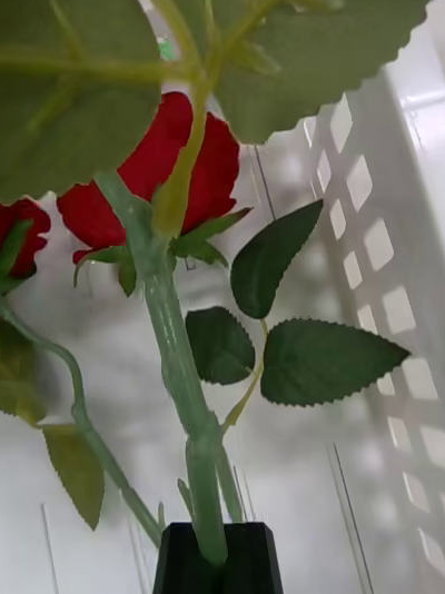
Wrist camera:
What distance separates the white slotted box at (x=394, y=296) from the camera? Roughly is fine. Answer in a sentence.
Its depth is about 167 mm.

What distance separates the point at (x=415, y=475) from the camera? Roughly is fine. Answer in a sentence.
Its depth is about 187 mm.

What distance separates the point at (x=48, y=424) from the camera? Roughly is fine. Answer in a sentence.
Its depth is about 213 mm.

What distance separates the point at (x=50, y=541) from the camera? Roughly is fine. Answer in a sentence.
Its depth is about 225 mm.

What distance separates the point at (x=431, y=584) from the camera? Roughly is fine. Answer in a sentence.
Its depth is about 195 mm.

What distance separates the point at (x=438, y=483) from the camera? Roughly is fine. Answer in a sentence.
Its depth is about 164 mm.

Depth of the point at (x=366, y=591) from the viewer? Roughly is fine. Tell me briefly.
About 203 mm from the camera.

